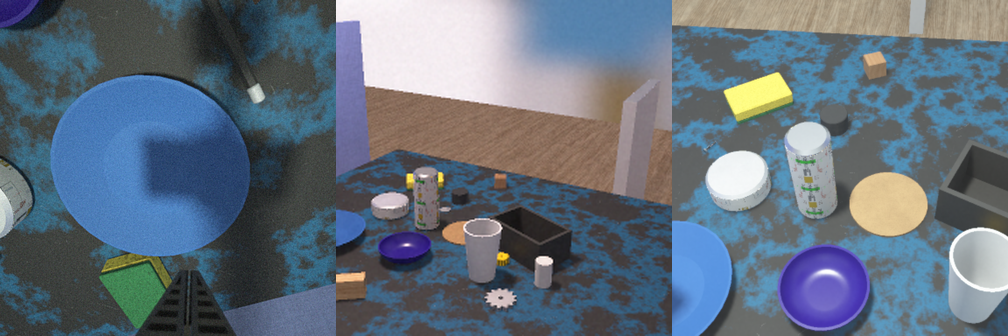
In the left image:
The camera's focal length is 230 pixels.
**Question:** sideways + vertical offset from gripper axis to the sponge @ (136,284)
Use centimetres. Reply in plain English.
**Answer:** The move is 6.2 cm to the left and 13.3 cm down.

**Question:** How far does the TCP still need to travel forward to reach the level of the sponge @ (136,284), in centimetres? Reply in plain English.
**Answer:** 10.0 cm in the pointing direction.

